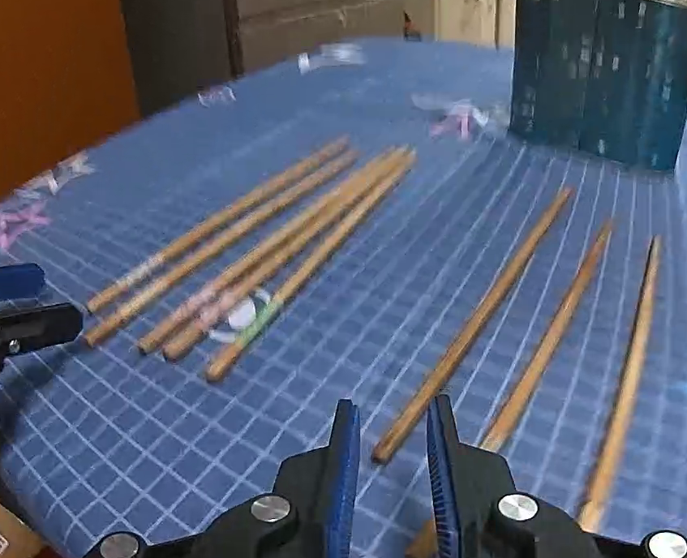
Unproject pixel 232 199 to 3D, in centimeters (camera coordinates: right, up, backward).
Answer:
(-7.6, 5.3, -33.2)

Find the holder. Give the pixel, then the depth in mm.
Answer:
(603, 78), 311 mm

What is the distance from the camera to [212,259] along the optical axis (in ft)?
0.903

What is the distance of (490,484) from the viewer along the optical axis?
0.086 metres

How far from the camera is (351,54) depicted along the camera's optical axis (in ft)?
2.259

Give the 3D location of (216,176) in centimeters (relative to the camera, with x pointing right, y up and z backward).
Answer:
(-9.7, 7.8, -36.8)

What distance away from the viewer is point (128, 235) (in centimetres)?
30.7

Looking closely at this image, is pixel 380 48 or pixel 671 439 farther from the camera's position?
pixel 380 48

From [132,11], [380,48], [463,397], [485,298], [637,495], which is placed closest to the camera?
[637,495]

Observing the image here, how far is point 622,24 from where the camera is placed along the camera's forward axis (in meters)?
0.278

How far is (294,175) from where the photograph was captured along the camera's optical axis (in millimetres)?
355

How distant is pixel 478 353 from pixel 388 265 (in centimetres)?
7.5

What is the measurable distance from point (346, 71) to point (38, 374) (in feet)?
1.723

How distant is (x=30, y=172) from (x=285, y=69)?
1.805ft

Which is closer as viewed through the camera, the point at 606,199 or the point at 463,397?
the point at 463,397

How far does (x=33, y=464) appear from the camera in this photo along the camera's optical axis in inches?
6.59

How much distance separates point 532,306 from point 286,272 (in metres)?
0.125

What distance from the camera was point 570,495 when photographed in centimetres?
14.5
